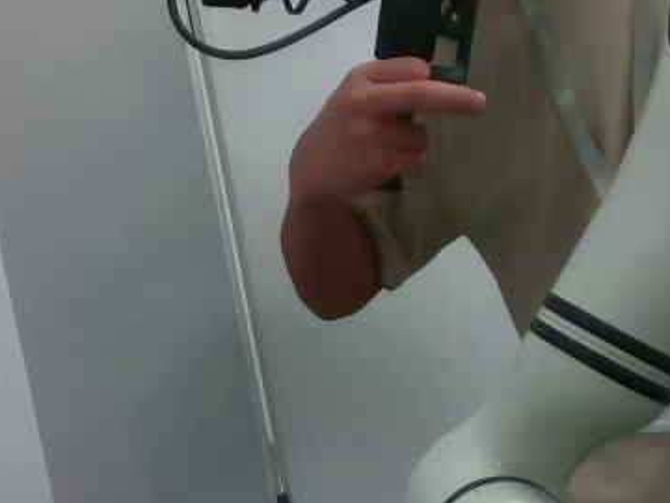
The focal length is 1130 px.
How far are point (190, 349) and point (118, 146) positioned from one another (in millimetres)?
249

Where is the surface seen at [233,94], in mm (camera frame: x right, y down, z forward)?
(-116, -179, 1310)

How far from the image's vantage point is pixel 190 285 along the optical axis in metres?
1.307

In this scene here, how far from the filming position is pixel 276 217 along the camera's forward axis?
131.5 centimetres

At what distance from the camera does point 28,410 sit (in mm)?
774

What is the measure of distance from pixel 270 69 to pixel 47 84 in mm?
260

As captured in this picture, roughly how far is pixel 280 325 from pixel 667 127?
0.837 m

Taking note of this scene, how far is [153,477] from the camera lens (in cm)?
132.4

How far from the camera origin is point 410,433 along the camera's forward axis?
4.406ft

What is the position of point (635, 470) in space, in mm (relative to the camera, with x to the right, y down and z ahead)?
(210, 153, 791)

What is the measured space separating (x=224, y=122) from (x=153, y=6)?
151 millimetres

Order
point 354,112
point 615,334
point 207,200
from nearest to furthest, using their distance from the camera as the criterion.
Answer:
point 615,334 → point 354,112 → point 207,200

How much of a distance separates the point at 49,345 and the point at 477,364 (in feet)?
1.686

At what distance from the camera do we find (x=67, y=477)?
4.400 feet

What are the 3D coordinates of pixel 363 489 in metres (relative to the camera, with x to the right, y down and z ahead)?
(0.034, 0.281, 1.326)

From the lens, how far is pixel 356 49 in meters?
1.350

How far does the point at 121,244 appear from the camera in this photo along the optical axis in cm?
131.9

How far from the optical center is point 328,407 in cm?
132.1

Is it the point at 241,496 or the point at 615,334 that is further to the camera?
the point at 241,496

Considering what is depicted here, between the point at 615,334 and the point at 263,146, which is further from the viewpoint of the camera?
the point at 263,146

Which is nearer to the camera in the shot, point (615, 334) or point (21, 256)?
point (615, 334)

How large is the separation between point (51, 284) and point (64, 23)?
30.1 centimetres

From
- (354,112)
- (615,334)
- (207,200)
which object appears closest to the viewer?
(615,334)
